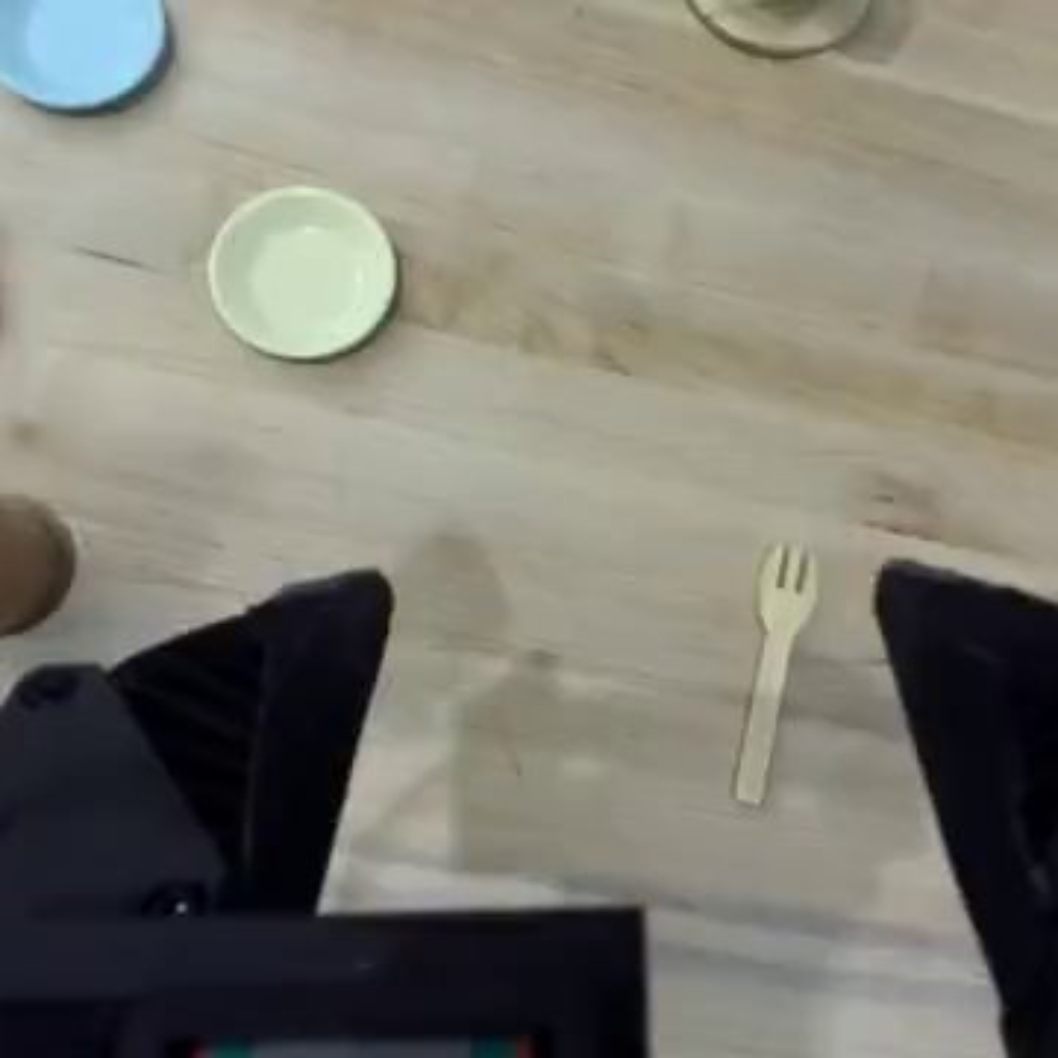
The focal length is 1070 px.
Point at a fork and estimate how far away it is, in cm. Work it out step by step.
Pixel: (792, 577)
Edge pixels: (761, 804), (792, 547)
Apparent size = √((792 - 761)² + (804 - 547)²) = 259 px
True size ≈ 11.2 cm
Depth = focal length × true size / apparent size = 1070 × 11.2 / 259 = 46.3 cm
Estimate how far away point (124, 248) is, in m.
0.472
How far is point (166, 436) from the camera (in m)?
0.458
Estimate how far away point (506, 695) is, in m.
0.455
